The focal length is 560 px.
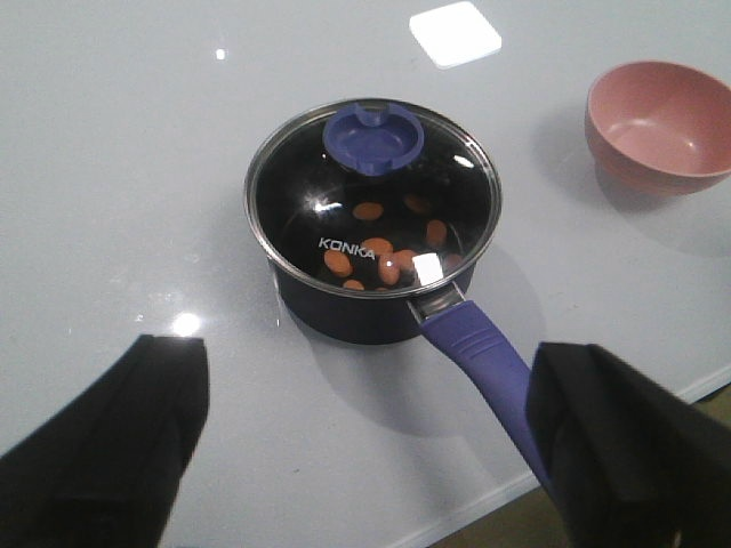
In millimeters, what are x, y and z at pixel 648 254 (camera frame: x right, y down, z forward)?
(227, 4, 455)

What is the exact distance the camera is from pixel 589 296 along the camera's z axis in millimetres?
432

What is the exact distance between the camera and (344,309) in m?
0.363

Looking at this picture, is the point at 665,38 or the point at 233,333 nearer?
the point at 233,333

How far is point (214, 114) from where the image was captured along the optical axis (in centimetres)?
54.2

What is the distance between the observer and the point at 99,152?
513 mm

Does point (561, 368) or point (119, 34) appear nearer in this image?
point (561, 368)

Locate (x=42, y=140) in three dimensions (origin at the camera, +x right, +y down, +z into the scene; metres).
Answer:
(-0.298, -0.099, 0.520)

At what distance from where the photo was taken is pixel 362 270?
40.3cm

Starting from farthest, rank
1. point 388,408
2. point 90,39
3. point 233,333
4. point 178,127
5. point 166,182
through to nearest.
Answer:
1. point 90,39
2. point 178,127
3. point 166,182
4. point 233,333
5. point 388,408

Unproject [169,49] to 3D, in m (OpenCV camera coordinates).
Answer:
(-0.207, -0.210, 0.594)

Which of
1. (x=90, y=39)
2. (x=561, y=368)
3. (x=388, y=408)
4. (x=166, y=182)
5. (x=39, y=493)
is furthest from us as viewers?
(x=90, y=39)

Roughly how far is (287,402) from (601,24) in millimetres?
529

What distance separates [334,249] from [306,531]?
0.603ft

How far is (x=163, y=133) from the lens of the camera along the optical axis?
52.7 centimetres

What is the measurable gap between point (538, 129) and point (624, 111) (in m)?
0.073

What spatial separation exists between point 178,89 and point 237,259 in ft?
0.714

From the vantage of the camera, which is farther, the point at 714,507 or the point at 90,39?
the point at 90,39

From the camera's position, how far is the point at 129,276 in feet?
1.443

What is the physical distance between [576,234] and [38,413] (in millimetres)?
421

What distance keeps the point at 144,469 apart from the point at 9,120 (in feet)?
1.887

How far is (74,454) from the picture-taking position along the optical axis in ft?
0.239

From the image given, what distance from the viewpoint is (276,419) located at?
380mm
